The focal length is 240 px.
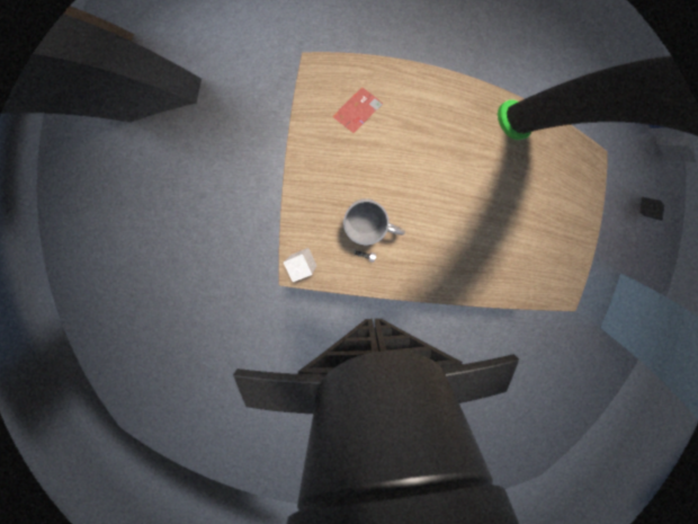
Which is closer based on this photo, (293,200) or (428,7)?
(293,200)

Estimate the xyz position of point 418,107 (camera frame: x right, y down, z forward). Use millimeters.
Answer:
(132, -296, 375)

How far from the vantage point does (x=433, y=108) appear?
373 millimetres

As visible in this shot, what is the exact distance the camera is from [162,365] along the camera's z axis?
145.9 cm

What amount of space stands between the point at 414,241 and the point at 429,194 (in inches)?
3.84

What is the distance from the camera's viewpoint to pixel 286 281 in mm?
491

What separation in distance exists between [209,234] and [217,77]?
0.868 m

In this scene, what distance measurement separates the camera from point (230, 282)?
117.5cm

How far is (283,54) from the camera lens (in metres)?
0.816

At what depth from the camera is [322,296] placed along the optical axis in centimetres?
117.1

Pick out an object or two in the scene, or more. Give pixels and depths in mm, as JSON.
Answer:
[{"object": "bolt", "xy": [366, 255], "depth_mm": 452}, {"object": "block", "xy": [300, 265], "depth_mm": 423}, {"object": "card", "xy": [357, 109], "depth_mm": 383}, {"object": "mug", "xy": [368, 222], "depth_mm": 444}]

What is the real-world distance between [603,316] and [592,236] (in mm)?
1755

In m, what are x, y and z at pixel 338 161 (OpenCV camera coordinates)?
(-0.020, -0.187, 0.416)

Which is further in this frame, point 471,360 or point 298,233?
point 471,360

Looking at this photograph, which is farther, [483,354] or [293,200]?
[483,354]

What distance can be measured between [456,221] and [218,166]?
1.102 m

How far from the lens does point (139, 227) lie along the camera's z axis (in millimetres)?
1106

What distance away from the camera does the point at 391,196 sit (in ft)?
1.414
